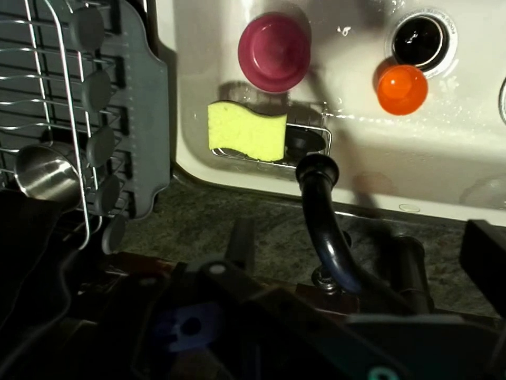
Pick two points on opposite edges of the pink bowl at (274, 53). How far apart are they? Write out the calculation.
True size ~ 12.1 cm
Opposite edges: (237, 52), (310, 52)
Size in the image = 310 - 237 = 73 px
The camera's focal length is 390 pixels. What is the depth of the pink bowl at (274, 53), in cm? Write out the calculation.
Distance = focal length * true size / size in the image = 390 * 12.1 / 73 = 64.6 cm
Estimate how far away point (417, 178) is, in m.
0.63
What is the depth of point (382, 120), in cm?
69.6
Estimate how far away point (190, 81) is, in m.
0.57
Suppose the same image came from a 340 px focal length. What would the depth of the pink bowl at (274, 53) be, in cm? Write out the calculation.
Distance = focal length * true size / size in the image = 340 * 12.1 / 73 = 56.4 cm
